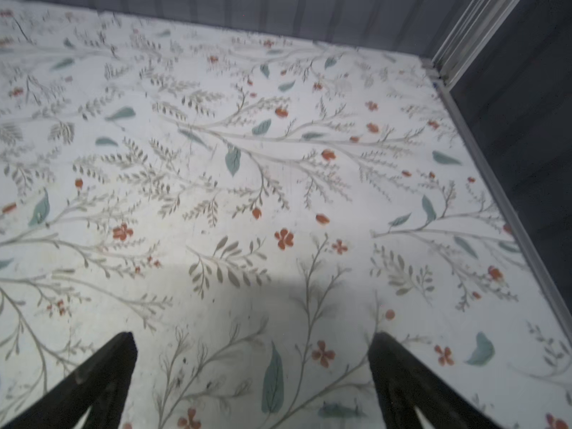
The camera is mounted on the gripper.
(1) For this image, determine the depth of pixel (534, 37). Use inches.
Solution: ~13.0in
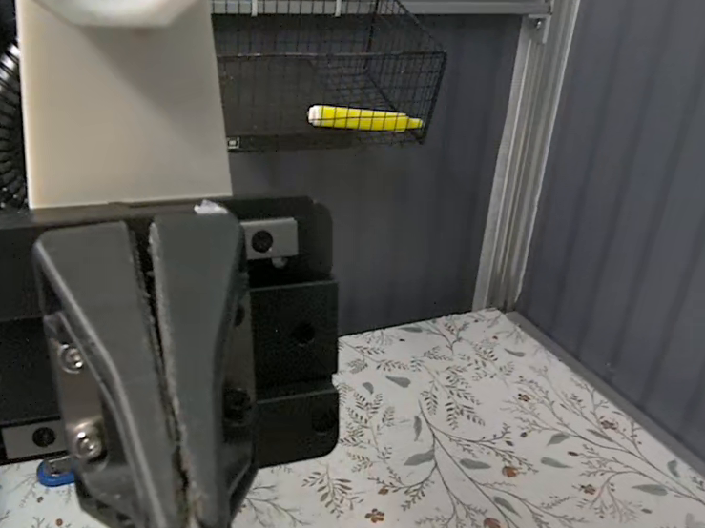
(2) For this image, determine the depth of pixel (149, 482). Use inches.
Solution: ~3.7in
